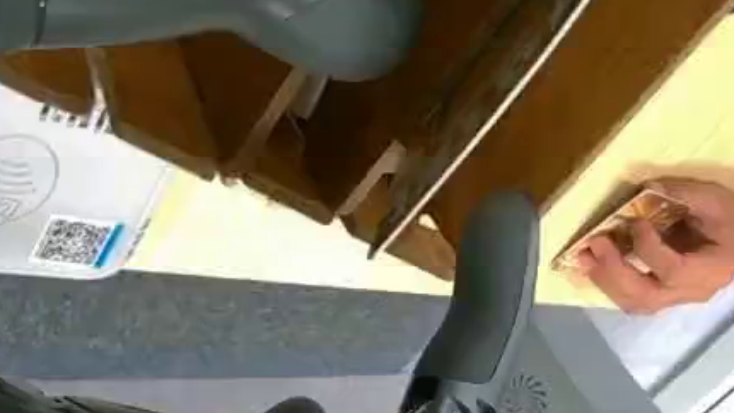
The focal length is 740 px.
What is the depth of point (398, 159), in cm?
15.5
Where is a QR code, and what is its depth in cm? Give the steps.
Location: (77, 241)
Opposite edges: (42, 238), (110, 246)
Span in the image = √((110 − 42)² + (246 − 238)²) = 68 px
True span ≈ 2.2 cm
Distance from the camera = focal length × true span / span in the image = 740 × 2.2 / 68 = 23.9 cm
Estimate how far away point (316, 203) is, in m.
0.162
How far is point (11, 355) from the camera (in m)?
1.483
